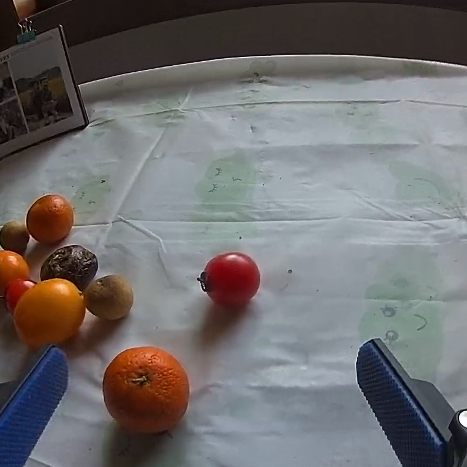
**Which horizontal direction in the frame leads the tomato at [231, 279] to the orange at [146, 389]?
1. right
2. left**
2. left

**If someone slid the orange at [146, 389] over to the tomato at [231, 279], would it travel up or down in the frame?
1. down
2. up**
2. up

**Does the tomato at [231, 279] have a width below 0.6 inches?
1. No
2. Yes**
1. No

